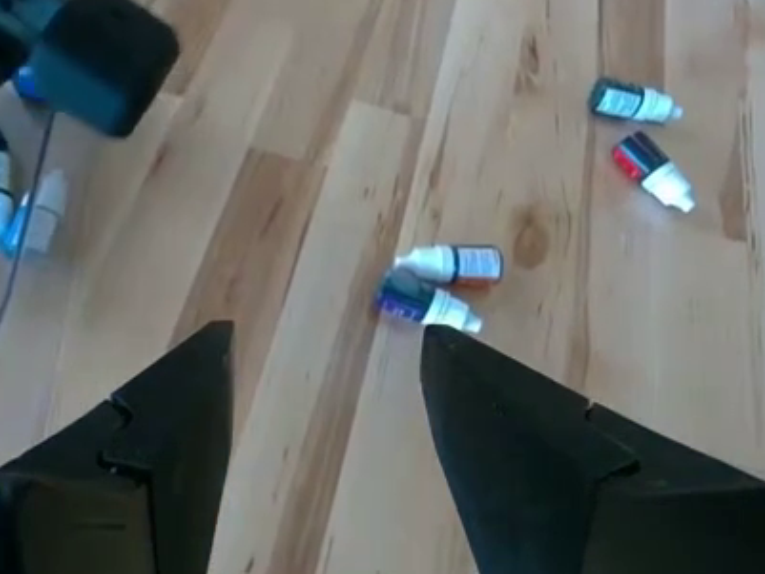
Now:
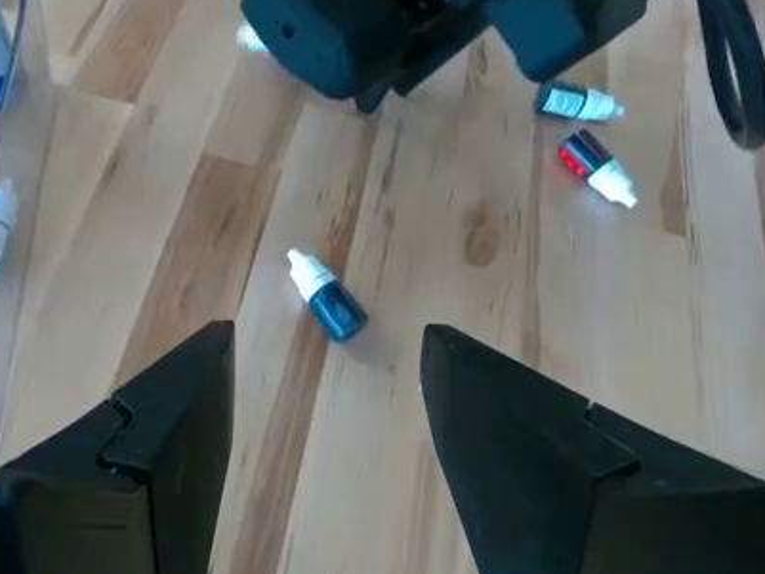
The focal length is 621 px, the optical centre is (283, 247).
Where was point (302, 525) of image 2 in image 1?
[343, 522]
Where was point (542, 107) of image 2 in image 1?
[596, 107]
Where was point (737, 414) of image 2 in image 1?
out of view
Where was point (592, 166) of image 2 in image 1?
[647, 169]
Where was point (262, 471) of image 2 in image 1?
[304, 466]
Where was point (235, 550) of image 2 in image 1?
[276, 543]
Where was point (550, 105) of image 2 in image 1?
[604, 106]
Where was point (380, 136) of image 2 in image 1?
[428, 134]
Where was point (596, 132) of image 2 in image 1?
[652, 134]
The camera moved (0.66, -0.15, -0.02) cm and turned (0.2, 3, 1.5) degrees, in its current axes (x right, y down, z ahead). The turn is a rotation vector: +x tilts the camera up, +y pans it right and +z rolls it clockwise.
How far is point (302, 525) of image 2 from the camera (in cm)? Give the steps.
In image 1: (343, 522)
Lens distortion: small
With the camera's turn undone = (343, 522) rotated by (-0.2, -3, -1.5) degrees = (318, 522)
Parallax in x = 318 - 302 = 16 px
Pixels from centre = 318 - 283 = 35 px
Depth = (focal length * move right - pixels from centre * move ahead) / parallax = (621 * 0.66 - 35 * (-0.02)) / 16 = (409.86 - (-0.7)) / 16 = 410.56 / 16 = 25.7 cm
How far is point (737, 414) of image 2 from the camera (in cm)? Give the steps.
In image 1: out of view, so can't triangulate
Depth ≈ 29.2 cm
